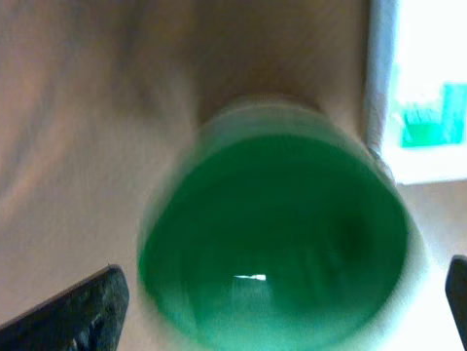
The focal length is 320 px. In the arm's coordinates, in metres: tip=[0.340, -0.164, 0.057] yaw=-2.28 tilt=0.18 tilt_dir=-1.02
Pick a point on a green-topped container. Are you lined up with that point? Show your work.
Green-topped container: at (274, 234)
Spot straight below the gripper: (279, 290)
Error right in the image: about -0.002 m
Error up in the image: about 0.025 m
Image right, in the arm's axes = (cos(yaw), sin(yaw)) = (cos(-2.28), sin(-2.28)) = (-0.651, -0.759)
Image up, in the arm's axes = (-sin(yaw), cos(yaw)) = (0.759, -0.651)
Move = error right * image right + error up * image up = -0.002 * (-0.651, -0.759) + 0.025 * (0.759, -0.651) = (0.020, -0.015) m
Goal = tip + move = (0.340, -0.164) + (0.020, -0.015) = (0.360, -0.179) m
Length of the move = sqrt(0.020^2 + (-0.015)^2) = 0.025 m
Lined up (within 0.02 m)? 0.025 >= 0.02, so no
